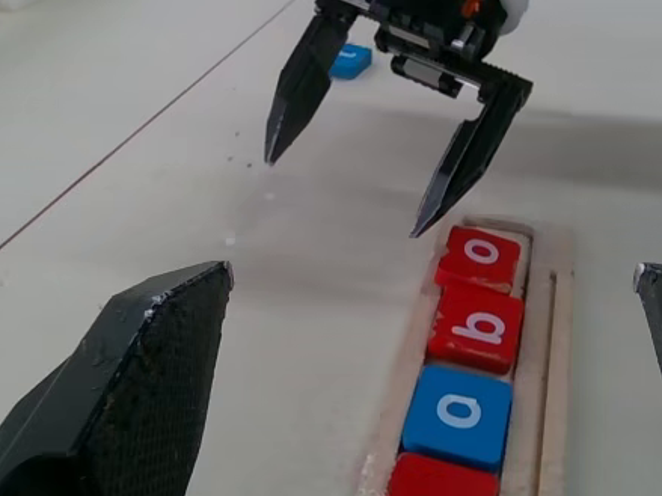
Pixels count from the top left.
(1) To get the blue block near (459, 415) out of the picture by the shortest sideways route, do I slide it left or right?
[A] left [B] right
Solution: [B]
(2) If the image centre were the origin and the x-axis pointed left, would the blue block near (459, 415)'s x value be positive or negative?
[A] positive [B] negative
Solution: [B]
